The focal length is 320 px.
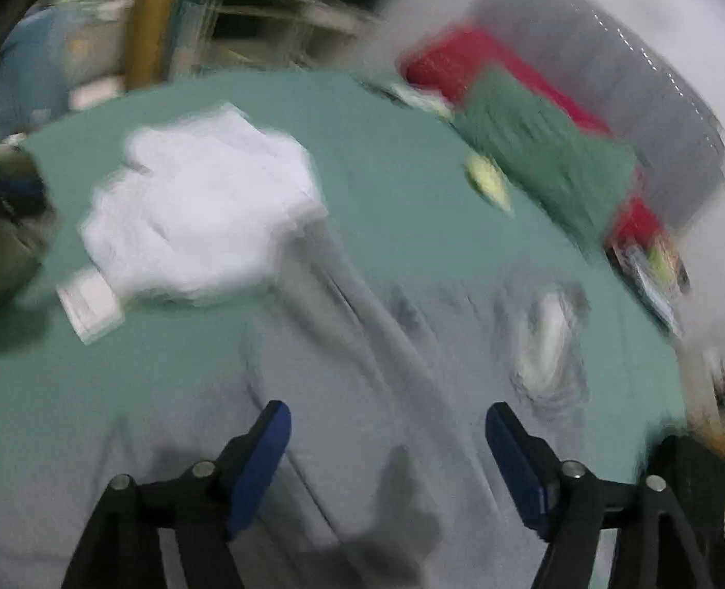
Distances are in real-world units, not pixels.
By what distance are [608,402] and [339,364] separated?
1.123 ft

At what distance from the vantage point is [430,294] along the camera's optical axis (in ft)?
0.948

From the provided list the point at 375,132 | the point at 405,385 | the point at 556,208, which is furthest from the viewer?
the point at 556,208

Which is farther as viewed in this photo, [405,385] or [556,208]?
[556,208]

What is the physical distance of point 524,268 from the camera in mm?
398

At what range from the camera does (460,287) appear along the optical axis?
0.315 metres

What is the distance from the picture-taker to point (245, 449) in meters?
0.076

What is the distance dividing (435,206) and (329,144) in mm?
180

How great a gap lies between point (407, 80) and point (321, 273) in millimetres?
1091

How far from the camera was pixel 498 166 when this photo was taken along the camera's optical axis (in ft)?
2.377

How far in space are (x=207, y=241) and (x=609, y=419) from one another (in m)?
0.448

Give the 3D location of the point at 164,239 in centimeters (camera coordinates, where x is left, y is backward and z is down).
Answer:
(13.7, -18.6, -4.1)

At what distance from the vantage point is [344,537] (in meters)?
0.131

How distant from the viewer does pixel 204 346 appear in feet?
0.598

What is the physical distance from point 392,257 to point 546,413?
8.32 inches

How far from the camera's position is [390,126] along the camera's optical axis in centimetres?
58.6

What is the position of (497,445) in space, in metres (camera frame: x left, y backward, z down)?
(-0.044, -0.089, 0.049)

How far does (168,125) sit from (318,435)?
0.443m

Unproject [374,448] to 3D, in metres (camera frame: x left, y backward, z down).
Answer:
(-0.006, -0.170, 0.090)

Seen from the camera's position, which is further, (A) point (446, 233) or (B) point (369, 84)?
(B) point (369, 84)

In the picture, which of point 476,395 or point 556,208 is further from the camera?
point 556,208

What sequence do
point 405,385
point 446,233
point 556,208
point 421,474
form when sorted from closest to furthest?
point 421,474 < point 405,385 < point 446,233 < point 556,208

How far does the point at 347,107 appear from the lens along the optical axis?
0.581 m
